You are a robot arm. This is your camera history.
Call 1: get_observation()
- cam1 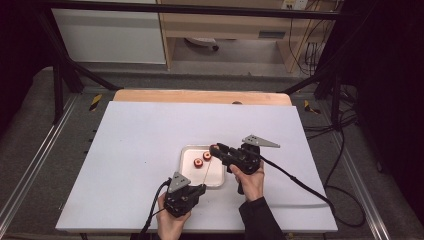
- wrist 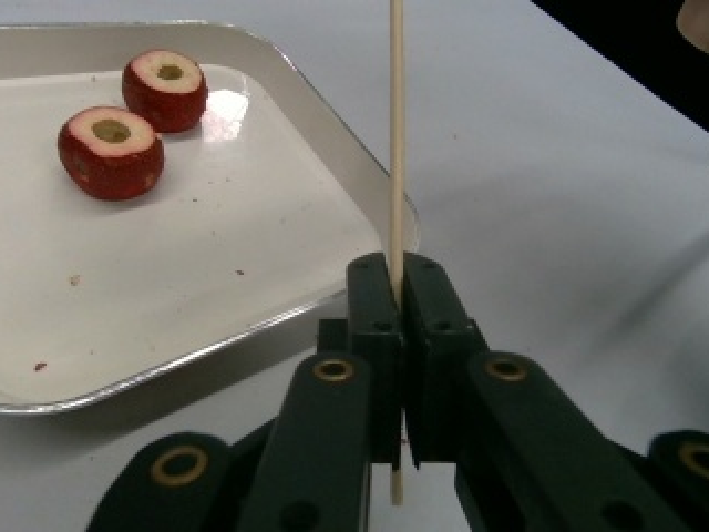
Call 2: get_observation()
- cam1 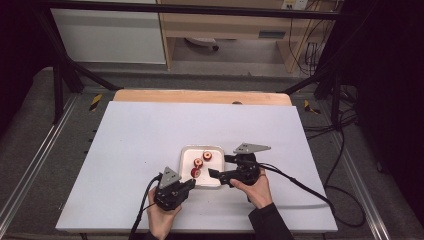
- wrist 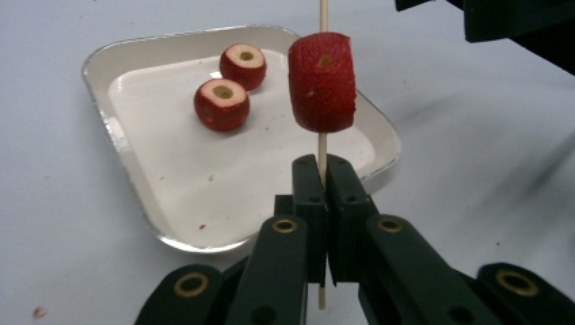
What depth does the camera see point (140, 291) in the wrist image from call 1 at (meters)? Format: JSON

{"estimate_m": 0.144}

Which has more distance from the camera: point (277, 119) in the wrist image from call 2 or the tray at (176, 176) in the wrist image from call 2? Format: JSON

{"estimate": "point (277, 119) in the wrist image from call 2"}

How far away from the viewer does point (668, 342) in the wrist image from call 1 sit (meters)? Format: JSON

{"estimate_m": 0.212}

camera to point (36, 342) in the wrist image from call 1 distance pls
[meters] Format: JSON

{"estimate_m": 0.125}

